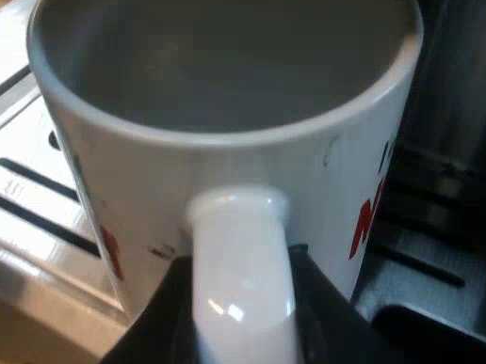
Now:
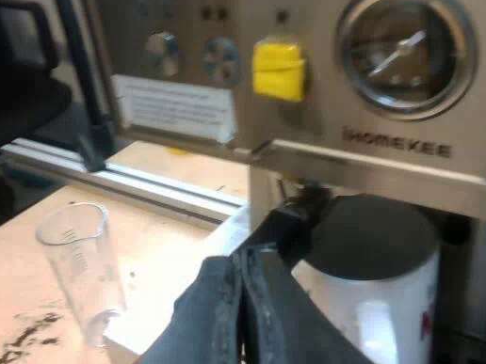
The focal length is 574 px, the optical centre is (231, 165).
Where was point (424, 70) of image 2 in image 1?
out of view
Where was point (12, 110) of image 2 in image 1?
out of view
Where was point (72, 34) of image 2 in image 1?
out of view
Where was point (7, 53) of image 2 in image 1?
out of view
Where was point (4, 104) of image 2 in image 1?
out of view
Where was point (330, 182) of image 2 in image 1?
out of view
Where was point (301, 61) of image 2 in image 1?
out of view
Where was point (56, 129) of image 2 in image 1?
out of view
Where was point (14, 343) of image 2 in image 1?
out of view
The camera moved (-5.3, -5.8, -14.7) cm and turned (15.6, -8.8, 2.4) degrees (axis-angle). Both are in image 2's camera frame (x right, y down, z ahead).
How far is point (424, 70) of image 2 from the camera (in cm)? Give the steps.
Match in image 1: out of view, so can't triangulate
Depth ≈ 18.9 cm
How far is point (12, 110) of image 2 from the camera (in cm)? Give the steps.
Match in image 1: out of view, so can't triangulate
Depth ≈ 151.1 cm
